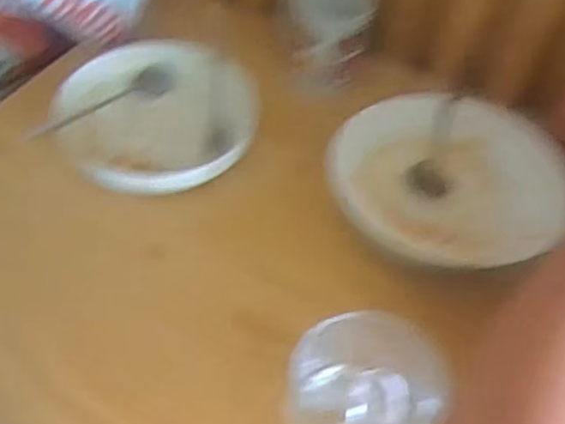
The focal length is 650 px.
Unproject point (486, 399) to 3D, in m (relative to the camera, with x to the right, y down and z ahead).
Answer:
(0.134, 0.125, 0.452)

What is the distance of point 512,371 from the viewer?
0.441 metres

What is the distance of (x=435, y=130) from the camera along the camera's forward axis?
617mm

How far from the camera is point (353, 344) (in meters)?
0.451

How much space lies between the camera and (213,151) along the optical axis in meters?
0.629

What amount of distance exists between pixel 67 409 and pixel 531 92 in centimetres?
55.2

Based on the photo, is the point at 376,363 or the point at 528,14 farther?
the point at 528,14

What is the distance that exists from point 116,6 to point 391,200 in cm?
37.3

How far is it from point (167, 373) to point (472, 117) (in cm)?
36.3

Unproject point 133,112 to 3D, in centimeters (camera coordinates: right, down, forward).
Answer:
(-15.5, -10.2, 65.9)

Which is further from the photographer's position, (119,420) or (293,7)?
(293,7)

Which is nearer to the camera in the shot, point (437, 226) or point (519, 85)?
point (437, 226)

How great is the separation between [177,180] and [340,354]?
0.232 m

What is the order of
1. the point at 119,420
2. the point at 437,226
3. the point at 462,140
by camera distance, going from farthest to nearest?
the point at 462,140 → the point at 437,226 → the point at 119,420

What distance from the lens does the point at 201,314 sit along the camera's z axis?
1.830 ft

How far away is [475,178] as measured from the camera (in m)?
0.589

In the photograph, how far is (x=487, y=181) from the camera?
0.588 meters

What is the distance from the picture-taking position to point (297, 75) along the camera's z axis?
700 millimetres

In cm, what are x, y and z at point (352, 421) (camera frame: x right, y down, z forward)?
(4.6, 14.2, 44.6)

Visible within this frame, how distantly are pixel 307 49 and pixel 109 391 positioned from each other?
0.401 m

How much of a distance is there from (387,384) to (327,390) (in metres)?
0.041

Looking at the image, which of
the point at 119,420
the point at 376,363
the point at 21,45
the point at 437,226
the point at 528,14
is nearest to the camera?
the point at 376,363

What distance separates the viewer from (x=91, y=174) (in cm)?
54.8
